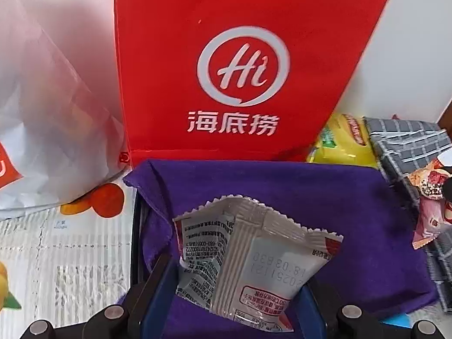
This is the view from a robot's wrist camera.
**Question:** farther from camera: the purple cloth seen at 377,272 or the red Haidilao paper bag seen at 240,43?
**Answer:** The purple cloth

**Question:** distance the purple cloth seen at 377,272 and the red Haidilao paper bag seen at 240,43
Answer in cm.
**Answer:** 29.5 cm

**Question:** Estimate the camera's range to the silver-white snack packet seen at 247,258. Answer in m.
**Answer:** 0.097 m

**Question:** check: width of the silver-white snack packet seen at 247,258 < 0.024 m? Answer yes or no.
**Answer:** No

